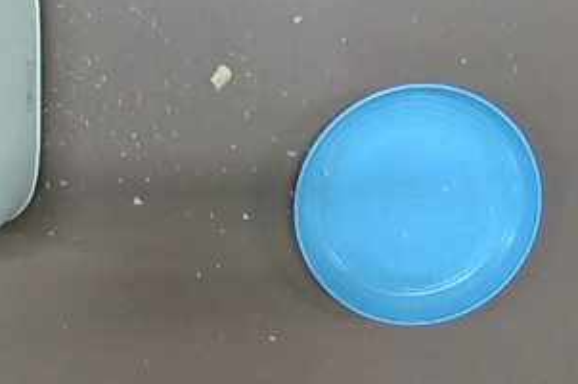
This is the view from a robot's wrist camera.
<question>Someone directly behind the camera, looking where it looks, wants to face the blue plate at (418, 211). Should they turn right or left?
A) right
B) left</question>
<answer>A)</answer>
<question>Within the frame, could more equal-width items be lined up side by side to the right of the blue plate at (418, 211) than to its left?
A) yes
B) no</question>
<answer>B)</answer>
